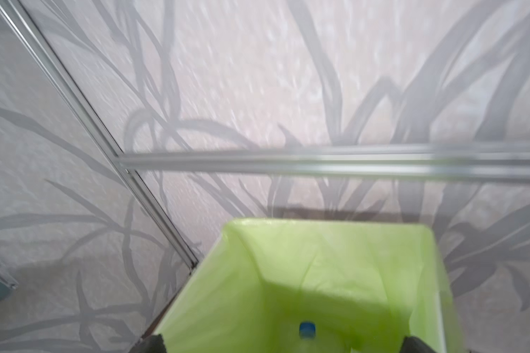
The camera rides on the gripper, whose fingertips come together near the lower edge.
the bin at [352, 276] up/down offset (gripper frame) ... down: 16.6 centimetres
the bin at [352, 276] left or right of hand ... right
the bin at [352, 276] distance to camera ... 37.1 centimetres
